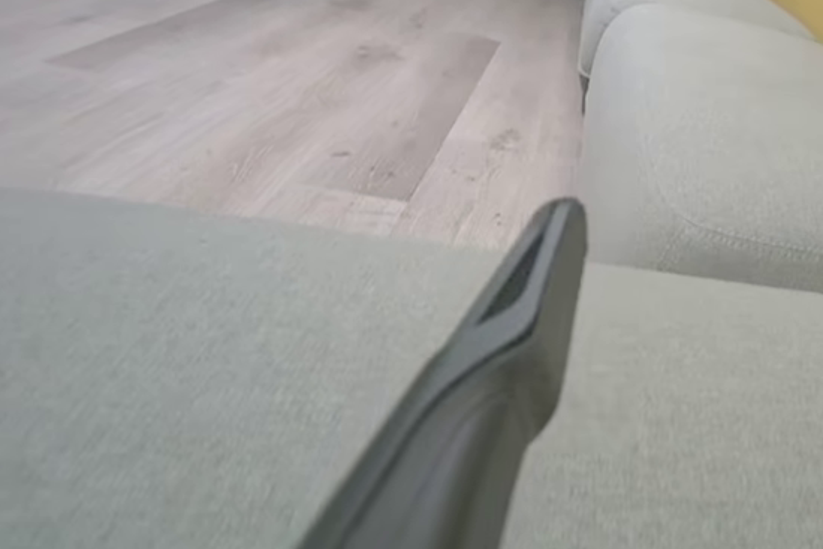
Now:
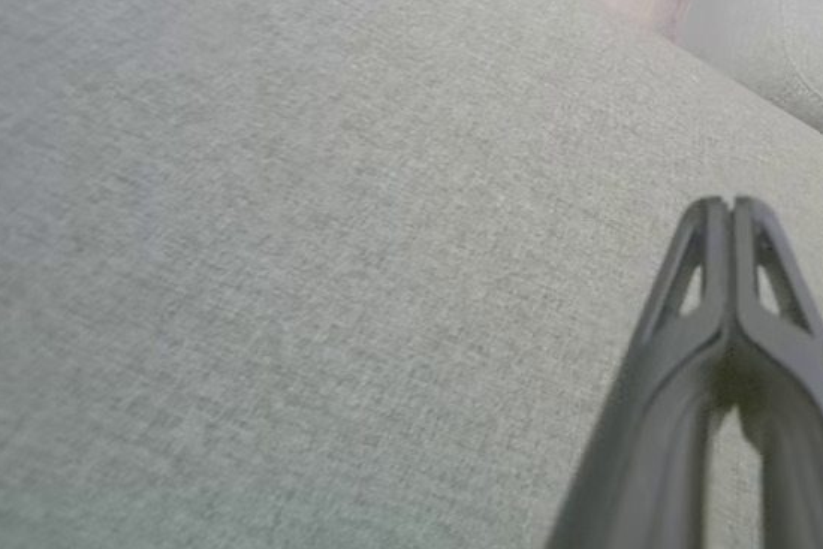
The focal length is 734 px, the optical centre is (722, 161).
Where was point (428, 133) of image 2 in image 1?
[218, 527]
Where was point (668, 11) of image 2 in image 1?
[569, 172]
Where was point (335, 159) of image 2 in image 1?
out of view
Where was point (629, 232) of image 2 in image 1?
hidden
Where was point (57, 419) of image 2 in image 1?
out of view
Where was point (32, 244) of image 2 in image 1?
out of view
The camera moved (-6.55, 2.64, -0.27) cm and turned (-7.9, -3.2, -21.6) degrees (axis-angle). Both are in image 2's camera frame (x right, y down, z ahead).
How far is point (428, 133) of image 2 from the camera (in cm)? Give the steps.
Same point in image 1: (218, 527)
Lens distortion: too large to triangulate
Estimated depth ≈ 22.3 cm
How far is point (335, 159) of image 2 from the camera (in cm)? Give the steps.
Same point in image 1: out of view, so can't triangulate
Estimated depth ≈ 19.5 cm
